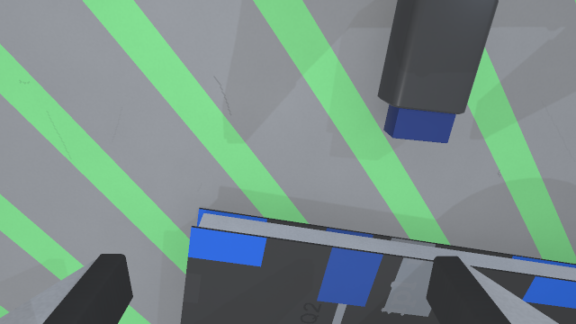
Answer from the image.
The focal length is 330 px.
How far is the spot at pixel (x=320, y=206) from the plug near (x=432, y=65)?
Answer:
about 0.064 metres
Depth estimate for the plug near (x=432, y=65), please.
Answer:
about 0.095 metres
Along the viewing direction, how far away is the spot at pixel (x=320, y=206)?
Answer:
about 0.130 metres
